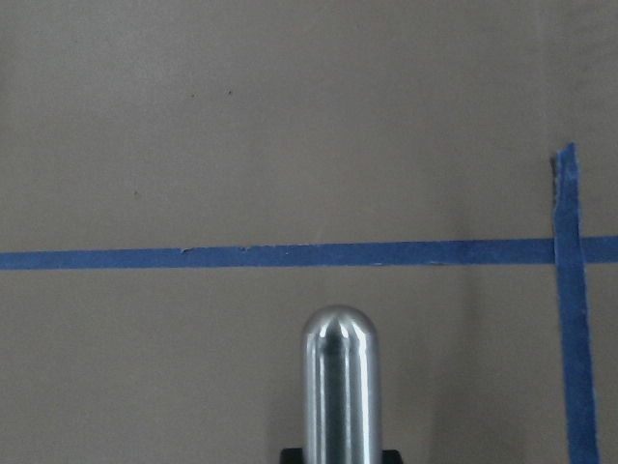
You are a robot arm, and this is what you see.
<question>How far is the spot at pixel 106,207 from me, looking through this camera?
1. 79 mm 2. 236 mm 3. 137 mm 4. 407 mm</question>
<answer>2</answer>
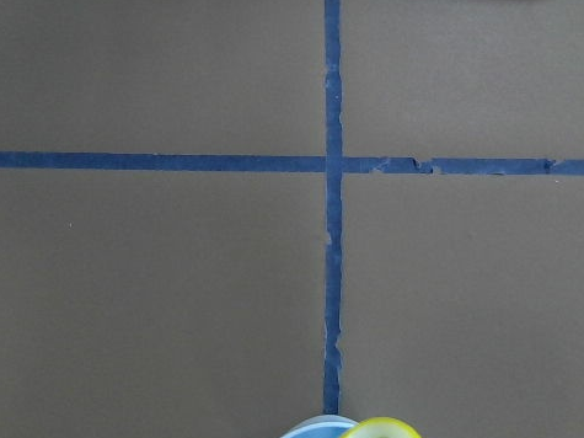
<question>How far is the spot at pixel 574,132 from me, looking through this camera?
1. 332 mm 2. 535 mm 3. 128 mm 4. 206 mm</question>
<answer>1</answer>
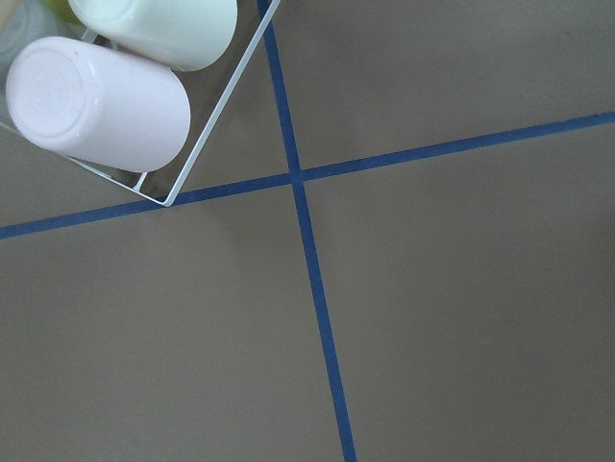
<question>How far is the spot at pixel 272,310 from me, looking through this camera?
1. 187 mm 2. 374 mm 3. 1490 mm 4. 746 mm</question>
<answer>2</answer>
